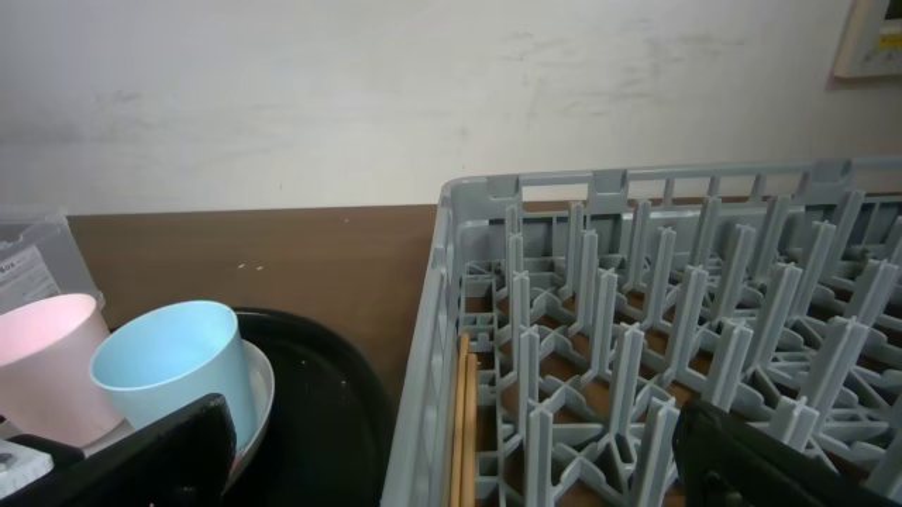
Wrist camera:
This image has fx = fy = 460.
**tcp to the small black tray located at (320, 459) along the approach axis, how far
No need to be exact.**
13 cm

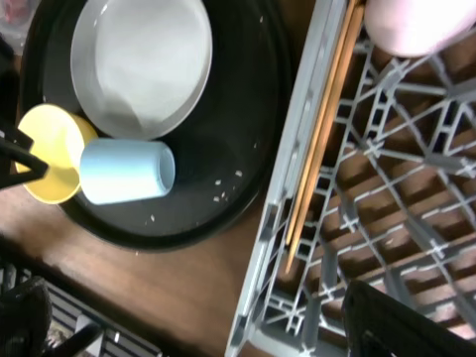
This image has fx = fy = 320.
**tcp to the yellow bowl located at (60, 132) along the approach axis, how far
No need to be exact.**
35 cm

